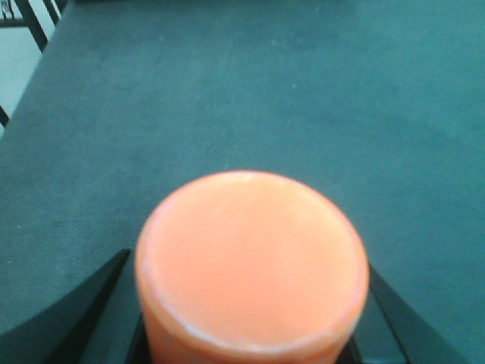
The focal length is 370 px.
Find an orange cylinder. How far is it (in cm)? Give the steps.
Location: (251, 267)
Opposite edges: (136, 267), (367, 267)
Size in pixels = 367 - 136 = 231 px
Real size ≈ 4.6 cm
Depth = focal length × real size / size in pixels = 370 × 4.6 / 231 = 7.4 cm
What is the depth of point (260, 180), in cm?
9.1
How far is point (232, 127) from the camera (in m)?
0.516
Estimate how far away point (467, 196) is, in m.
0.427
